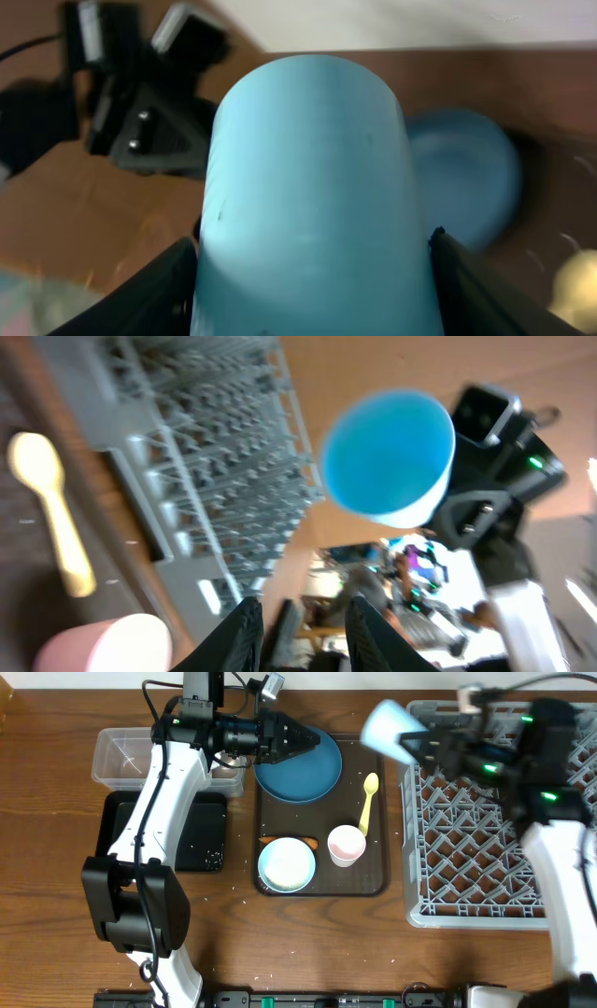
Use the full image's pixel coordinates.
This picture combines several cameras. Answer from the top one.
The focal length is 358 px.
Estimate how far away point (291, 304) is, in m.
0.069
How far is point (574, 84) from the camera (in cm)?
40.4
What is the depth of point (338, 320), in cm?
6.8
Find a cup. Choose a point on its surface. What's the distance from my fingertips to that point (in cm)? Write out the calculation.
Where the fingertips would meet: at (306, 267), depth ≈ 9.5 cm
Cup: at (311, 181), depth ≈ 8.2 cm
Forward = object depth − fingertip depth = 8.2 − 9.5 = -1.3 cm
Right of the fingertips ≈ 0.1 cm
Down from the fingertips ≈ -2.4 cm
Distance = √(forward² + right² + down²) = √((-1.3)² + 0.1² + (-2.4)²) = 2.7 cm
